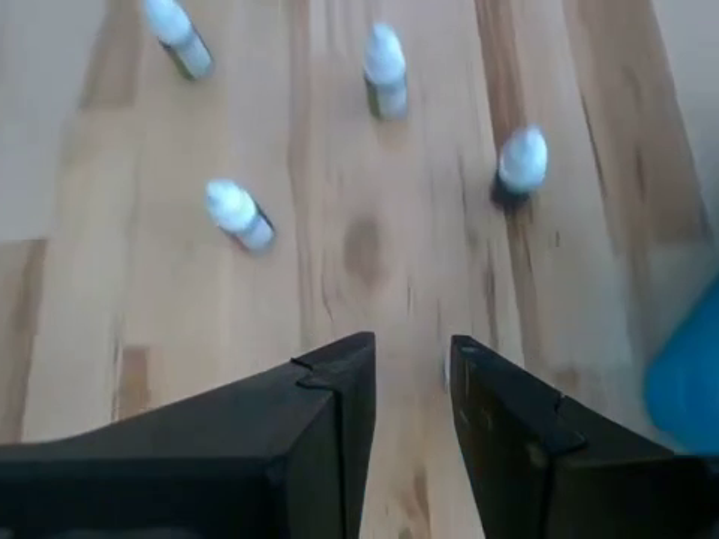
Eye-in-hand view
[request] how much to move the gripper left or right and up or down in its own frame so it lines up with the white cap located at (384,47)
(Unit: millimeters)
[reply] 6 mm to the left, 71 mm up
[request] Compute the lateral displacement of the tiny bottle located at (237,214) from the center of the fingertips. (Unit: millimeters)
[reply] 64 mm to the left
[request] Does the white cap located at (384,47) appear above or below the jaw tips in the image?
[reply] above
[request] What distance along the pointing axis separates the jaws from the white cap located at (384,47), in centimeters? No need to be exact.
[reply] 12 cm
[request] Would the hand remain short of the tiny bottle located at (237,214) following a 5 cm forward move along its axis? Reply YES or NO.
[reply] YES
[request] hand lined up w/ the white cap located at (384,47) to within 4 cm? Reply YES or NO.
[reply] NO
